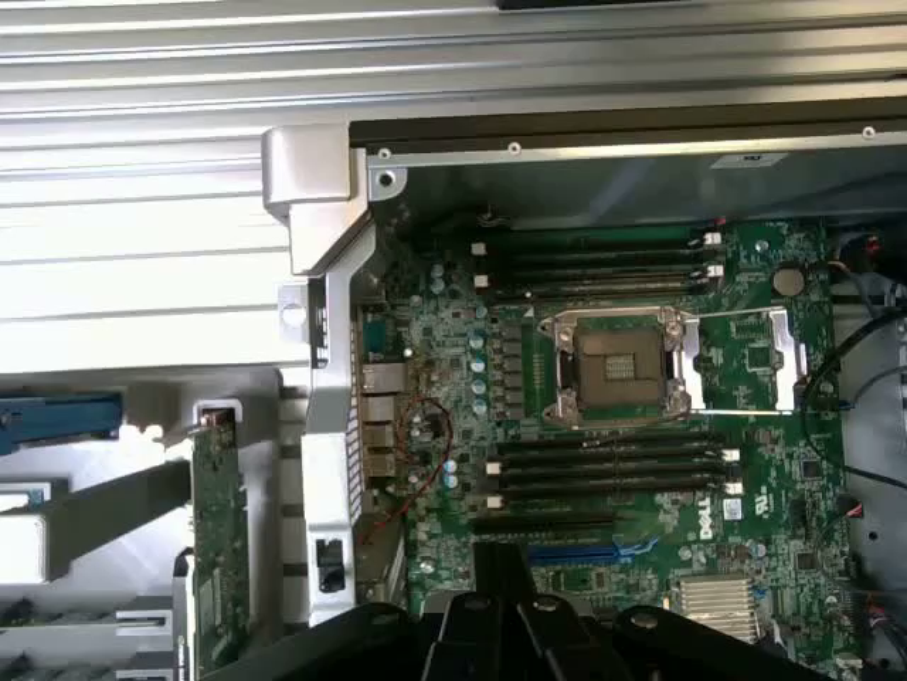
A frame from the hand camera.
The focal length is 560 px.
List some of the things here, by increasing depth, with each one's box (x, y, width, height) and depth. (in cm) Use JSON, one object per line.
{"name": "blue plastic part", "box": [0, 393, 123, 62], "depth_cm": 26.6}
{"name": "green circuit board", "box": [191, 410, 60, 268], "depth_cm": 31.9}
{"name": "black cable", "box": [799, 308, 108, 183], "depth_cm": 34.1}
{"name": "silver heatsink", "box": [680, 575, 78, 68], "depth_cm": 34.8}
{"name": "blue plastic part", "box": [527, 538, 131, 28], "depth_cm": 35.0}
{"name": "green computer motherboard", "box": [361, 221, 496, 453], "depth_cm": 36.0}
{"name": "green circuit board", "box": [363, 220, 494, 454], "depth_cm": 36.3}

